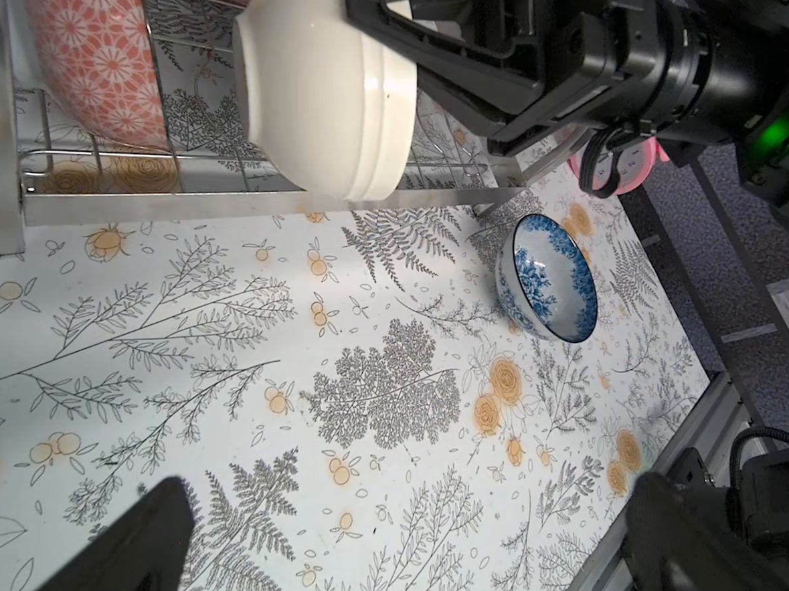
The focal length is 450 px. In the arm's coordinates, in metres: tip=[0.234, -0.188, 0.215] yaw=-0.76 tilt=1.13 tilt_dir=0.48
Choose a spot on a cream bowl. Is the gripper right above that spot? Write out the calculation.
Cream bowl: pixel (327, 76)
Where the gripper would land: (185, 522)
Offset right in the image ≈ -0.019 m, after correcting for the viewing angle (in raw pixels, the point is right of the landing spot)
Offset up in the image ≈ 0.136 m
Image right, in the arm's axes = (cos(yaw), sin(yaw)) = (cos(-0.76), sin(-0.76)) = (0.725, -0.689)
Image up, in the arm's axes = (-sin(yaw), cos(yaw)) = (0.689, 0.725)
Move = offset right × image right + offset up × image up = -0.019 × (0.725, -0.689) + 0.136 × (0.689, 0.725) = (0.080, 0.112) m
New position = tip + move = (0.234, -0.188) + (0.080, 0.112) = (0.314, -0.076) m
Distance to move = √(0.080² + 0.112²) = 0.138 m
Lined up (within 0.02 m)? 0.138 ≥ 0.02, so no
